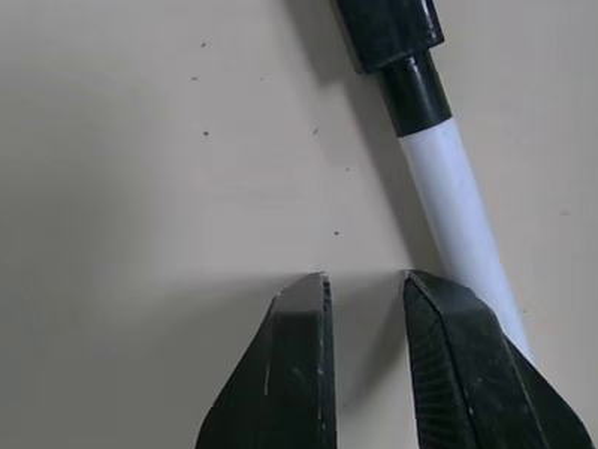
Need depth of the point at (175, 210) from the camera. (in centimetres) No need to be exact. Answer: 9 centimetres.
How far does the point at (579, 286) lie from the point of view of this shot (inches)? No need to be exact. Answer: 4 inches.
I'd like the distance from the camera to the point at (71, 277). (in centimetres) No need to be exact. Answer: 9 centimetres.
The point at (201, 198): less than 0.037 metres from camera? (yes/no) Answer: No.
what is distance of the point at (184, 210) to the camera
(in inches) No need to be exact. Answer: 4 inches.
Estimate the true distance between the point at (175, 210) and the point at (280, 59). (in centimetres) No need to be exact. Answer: 3 centimetres.
